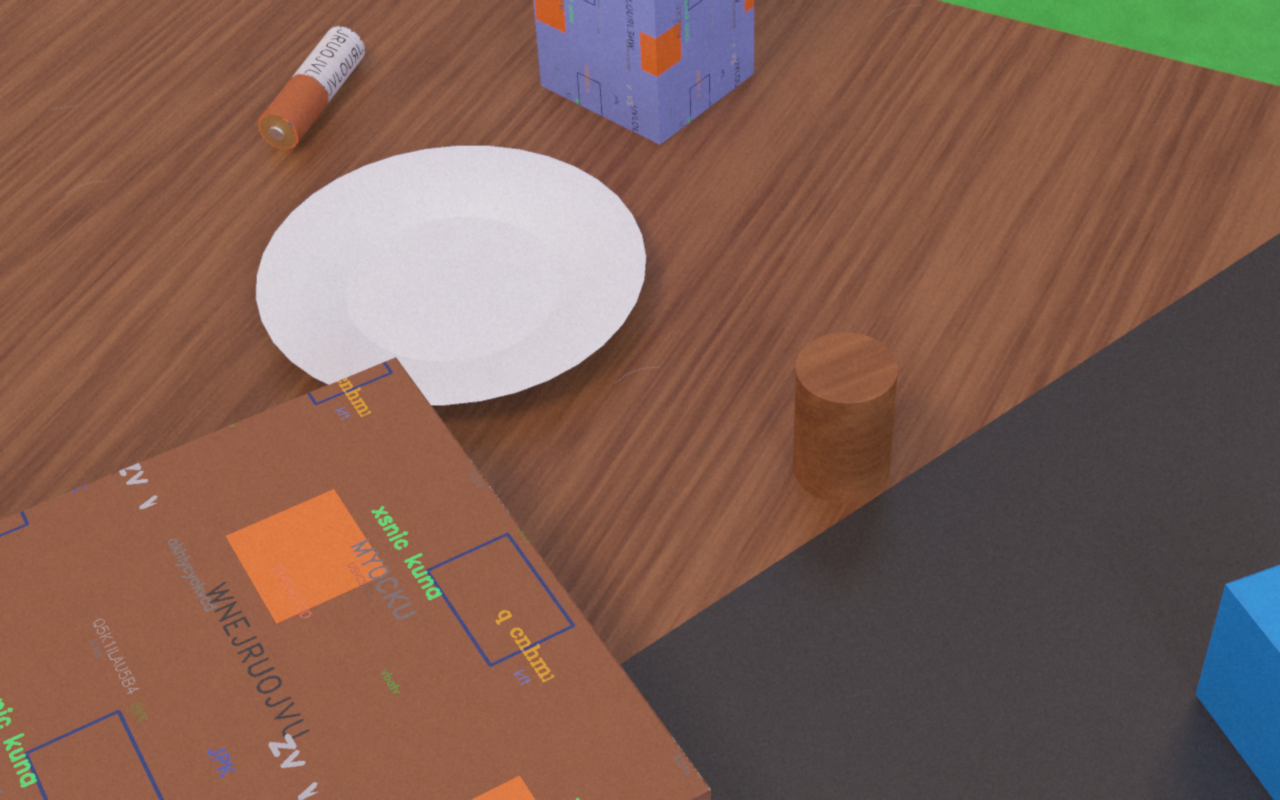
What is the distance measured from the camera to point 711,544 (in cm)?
66.2

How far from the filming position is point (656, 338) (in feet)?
2.408

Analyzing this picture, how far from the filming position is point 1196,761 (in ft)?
1.950

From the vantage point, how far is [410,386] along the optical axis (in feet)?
2.112

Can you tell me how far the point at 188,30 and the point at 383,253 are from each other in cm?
19.1

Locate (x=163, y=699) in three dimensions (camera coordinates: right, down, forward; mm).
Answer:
(-135, 85, 559)

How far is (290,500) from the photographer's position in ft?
2.003

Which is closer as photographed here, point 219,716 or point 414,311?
point 219,716

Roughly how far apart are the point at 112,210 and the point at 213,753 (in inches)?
12.68

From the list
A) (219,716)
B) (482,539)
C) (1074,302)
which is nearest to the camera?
(219,716)

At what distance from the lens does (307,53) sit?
0.870 m

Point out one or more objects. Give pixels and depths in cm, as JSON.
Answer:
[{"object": "battery", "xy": [311, 88], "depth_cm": 82.4}, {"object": "plate", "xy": [453, 271], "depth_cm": 75.8}]

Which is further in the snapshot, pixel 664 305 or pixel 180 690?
pixel 664 305

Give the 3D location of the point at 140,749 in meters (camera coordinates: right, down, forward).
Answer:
(-0.138, 0.097, 0.547)

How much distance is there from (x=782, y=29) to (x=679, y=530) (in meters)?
0.294

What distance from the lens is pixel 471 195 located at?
78.4cm

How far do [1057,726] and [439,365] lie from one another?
0.841 ft

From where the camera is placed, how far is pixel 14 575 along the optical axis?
0.593 meters
